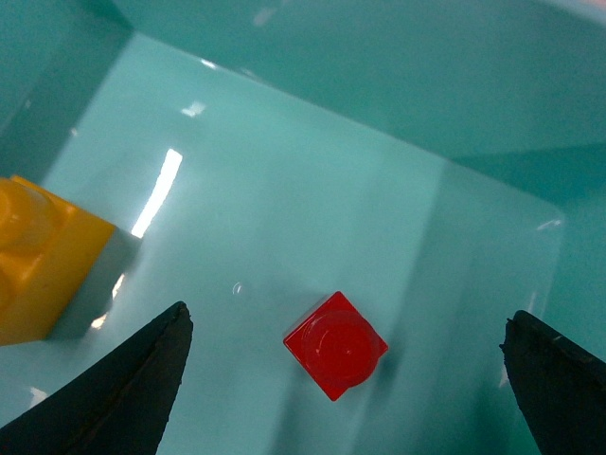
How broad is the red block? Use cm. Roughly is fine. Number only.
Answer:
3
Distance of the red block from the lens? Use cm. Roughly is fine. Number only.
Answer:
13
